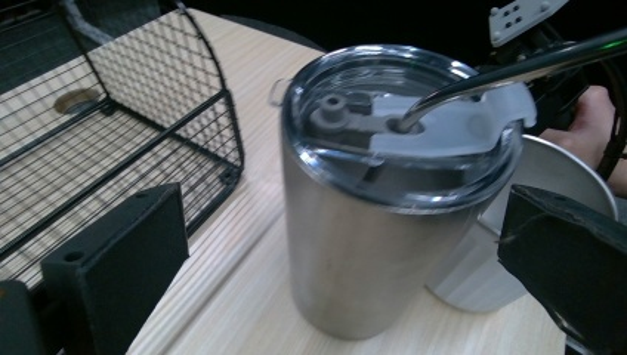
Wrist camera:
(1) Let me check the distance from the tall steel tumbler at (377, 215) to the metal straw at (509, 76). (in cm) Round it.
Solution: Roughly 5 centimetres.
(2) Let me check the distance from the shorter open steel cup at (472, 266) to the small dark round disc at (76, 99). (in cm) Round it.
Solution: Roughly 44 centimetres.
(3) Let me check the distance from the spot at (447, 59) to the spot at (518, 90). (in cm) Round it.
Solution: Roughly 4 centimetres.
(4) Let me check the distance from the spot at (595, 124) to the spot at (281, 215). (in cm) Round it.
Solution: Roughly 29 centimetres.
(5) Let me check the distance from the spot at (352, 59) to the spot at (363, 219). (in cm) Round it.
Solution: Roughly 8 centimetres.
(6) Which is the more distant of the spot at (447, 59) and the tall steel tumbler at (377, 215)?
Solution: the spot at (447, 59)
